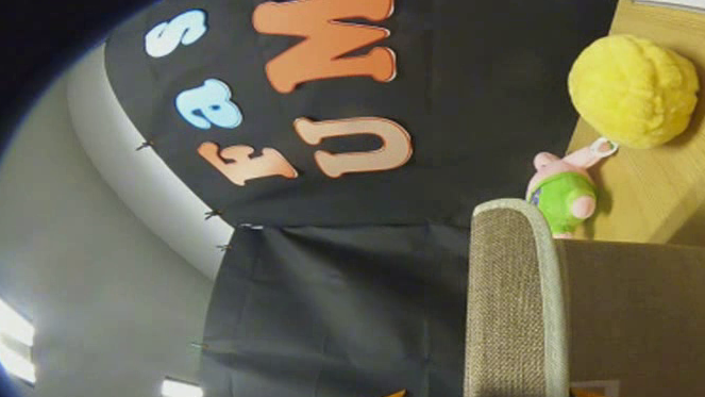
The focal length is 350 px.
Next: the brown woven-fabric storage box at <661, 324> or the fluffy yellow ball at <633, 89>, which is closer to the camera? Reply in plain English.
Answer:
Should be the brown woven-fabric storage box.
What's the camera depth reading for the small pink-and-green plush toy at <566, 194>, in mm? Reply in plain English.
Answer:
It's about 424 mm away.
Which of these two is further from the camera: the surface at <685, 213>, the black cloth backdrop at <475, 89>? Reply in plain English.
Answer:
Looks like the black cloth backdrop at <475, 89>.
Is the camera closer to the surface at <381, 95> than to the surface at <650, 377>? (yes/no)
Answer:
no
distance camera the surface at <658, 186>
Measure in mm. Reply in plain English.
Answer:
I'd estimate 250 mm.
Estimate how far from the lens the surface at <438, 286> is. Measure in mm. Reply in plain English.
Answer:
Maybe 1079 mm.
